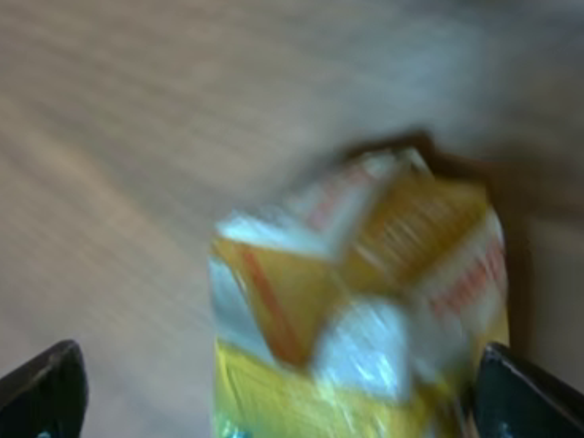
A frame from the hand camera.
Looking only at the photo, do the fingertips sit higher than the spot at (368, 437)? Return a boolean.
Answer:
True.
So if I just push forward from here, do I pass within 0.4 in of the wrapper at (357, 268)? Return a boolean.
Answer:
False
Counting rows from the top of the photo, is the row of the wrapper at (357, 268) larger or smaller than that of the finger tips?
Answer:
The row number is smaller for the wrapper at (357, 268).
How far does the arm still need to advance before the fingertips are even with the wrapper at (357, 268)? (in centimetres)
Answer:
0.5 cm from the fingertips.
